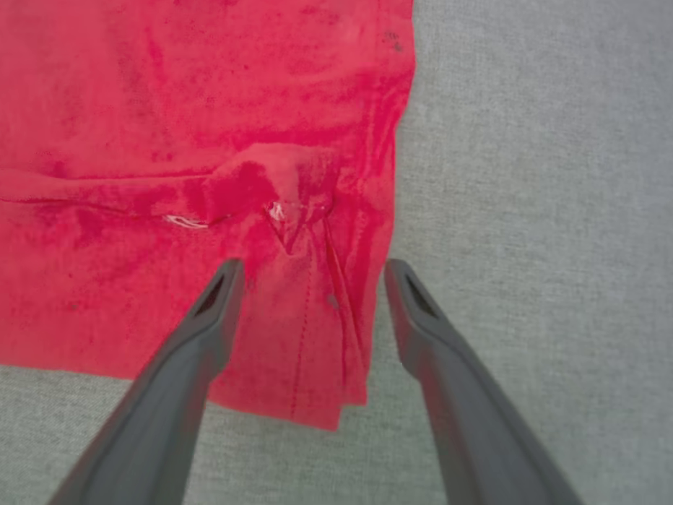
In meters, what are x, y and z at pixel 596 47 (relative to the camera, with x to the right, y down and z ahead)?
(0.137, -0.108, 0.190)

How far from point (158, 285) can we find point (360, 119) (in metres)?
0.11

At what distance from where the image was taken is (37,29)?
0.15m

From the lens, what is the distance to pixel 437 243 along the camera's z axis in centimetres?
15.2

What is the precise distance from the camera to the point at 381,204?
148mm

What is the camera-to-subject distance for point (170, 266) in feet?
0.44

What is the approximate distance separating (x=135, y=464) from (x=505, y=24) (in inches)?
9.21

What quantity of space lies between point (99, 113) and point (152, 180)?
0.154 ft

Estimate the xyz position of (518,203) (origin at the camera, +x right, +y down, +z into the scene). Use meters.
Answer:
(0.080, -0.022, 0.161)

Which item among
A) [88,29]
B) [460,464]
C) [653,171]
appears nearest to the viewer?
[460,464]

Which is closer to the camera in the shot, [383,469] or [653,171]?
[383,469]

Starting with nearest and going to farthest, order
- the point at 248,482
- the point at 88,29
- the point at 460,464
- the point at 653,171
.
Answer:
1. the point at 460,464
2. the point at 248,482
3. the point at 88,29
4. the point at 653,171

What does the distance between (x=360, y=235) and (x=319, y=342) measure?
0.05 metres

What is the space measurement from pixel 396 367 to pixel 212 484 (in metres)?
0.08

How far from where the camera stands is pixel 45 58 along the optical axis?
0.15 m

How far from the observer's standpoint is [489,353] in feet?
0.48

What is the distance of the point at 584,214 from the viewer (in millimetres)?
165

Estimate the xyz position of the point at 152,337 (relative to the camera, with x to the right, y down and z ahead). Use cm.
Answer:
(-7.2, 3.3, 13.1)

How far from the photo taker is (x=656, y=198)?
6.83 inches

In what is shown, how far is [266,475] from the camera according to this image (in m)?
0.13

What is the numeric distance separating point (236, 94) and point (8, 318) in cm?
13.0

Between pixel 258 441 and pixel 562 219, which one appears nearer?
pixel 258 441
